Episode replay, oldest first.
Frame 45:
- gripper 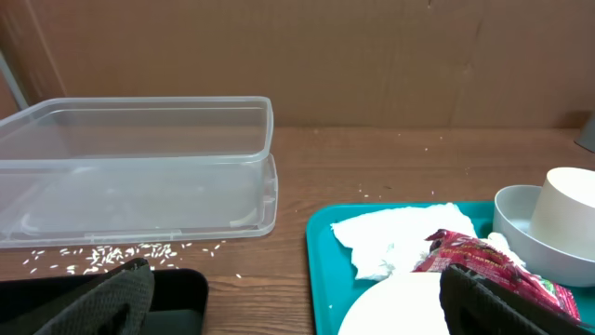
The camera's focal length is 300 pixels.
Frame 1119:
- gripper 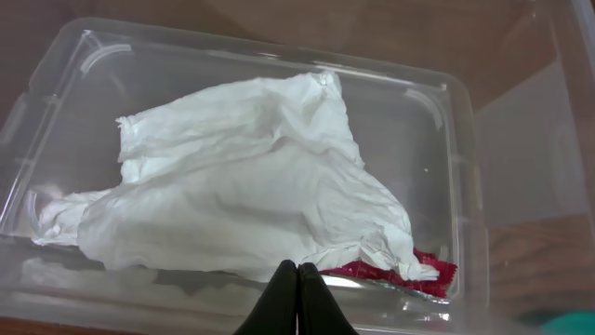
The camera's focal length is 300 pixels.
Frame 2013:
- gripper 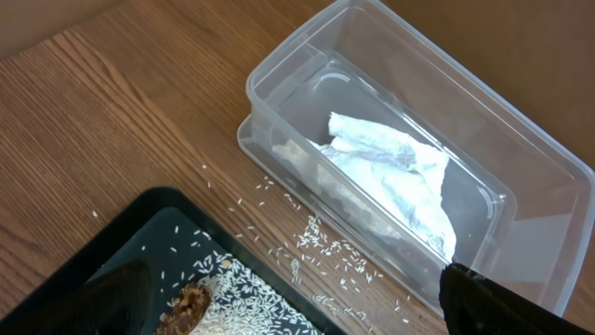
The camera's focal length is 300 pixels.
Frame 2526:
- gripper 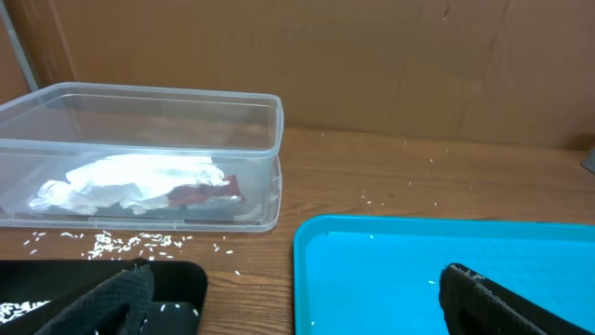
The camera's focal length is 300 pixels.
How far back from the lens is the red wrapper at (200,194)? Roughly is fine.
About 33 cm.
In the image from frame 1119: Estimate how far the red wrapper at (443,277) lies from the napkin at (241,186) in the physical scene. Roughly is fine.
About 11 cm.
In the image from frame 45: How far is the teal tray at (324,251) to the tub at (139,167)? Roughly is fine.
About 20 cm.
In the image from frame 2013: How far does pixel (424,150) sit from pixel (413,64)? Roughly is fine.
About 10 cm.
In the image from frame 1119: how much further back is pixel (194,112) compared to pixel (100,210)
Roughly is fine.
About 6 cm.
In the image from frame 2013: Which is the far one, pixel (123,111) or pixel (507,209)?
Pixel (507,209).
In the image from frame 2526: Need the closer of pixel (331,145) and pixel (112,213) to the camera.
Pixel (112,213).
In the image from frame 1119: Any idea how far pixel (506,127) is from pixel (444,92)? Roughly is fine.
About 7 cm.
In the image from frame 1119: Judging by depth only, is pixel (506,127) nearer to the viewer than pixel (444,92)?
Yes.
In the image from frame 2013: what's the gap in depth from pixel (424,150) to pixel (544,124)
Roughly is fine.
About 6 cm.
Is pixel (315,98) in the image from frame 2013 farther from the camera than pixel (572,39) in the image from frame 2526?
No.
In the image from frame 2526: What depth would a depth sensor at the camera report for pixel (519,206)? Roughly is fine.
About 43 cm.
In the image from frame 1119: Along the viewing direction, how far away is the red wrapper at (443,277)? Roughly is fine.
About 15 cm.
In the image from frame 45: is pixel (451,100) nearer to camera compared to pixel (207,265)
No.
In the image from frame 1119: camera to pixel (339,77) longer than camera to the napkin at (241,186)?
Yes.
